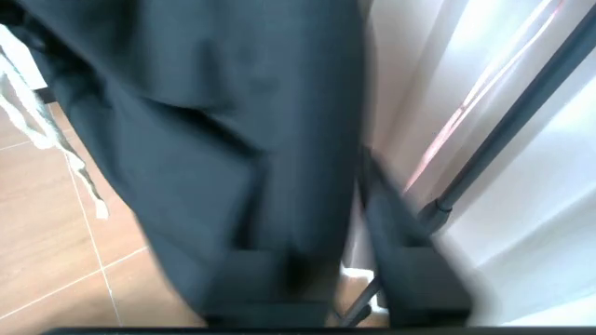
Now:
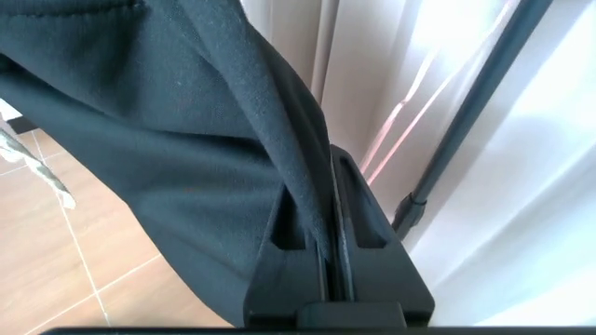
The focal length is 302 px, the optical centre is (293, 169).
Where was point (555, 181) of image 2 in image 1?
[582, 199]
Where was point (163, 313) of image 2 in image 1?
[166, 294]
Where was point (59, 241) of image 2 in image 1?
[68, 215]
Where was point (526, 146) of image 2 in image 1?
[556, 160]
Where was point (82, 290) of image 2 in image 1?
[88, 265]
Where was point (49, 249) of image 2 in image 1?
[59, 222]
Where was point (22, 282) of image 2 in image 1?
[31, 252]
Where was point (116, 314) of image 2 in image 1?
[121, 291]
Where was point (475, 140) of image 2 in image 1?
[502, 150]
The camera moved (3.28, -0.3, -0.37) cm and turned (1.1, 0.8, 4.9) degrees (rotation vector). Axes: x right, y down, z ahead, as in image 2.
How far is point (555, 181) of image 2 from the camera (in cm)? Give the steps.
Same point in image 1: (582, 199)
Lens distortion: too large to triangulate
Depth by eye ≈ 49.8 cm
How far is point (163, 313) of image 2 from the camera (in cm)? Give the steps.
Same point in image 1: (166, 294)
Lens distortion: small
Corrected for the turn = (166, 294) rotated by (-1.1, -0.8, -4.9) degrees = (171, 312)
Parallax in x = 171 - 163 = 8 px, too small to triangulate
Depth by eye ≈ 108.7 cm
